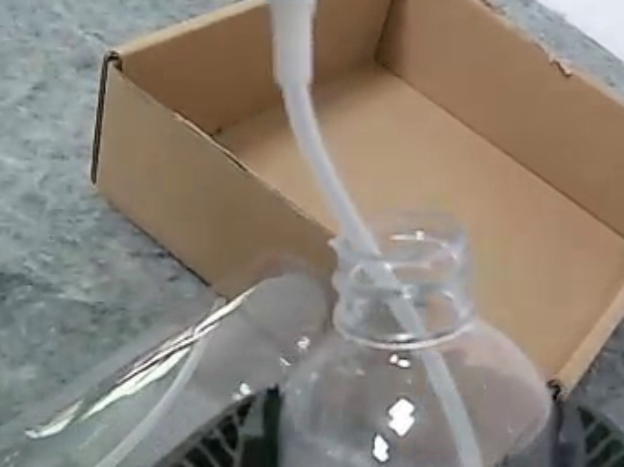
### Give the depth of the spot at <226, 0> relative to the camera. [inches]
It's roughly 14.5 inches from the lens.

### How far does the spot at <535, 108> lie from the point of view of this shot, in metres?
I'd say 0.328 metres.

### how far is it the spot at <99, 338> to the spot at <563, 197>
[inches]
Approximately 7.8 inches.

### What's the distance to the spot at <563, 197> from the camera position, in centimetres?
It's roughly 33.6 centimetres from the lens.

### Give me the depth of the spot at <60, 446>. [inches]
Estimated at 8.2 inches.

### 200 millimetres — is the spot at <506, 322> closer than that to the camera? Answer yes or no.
no

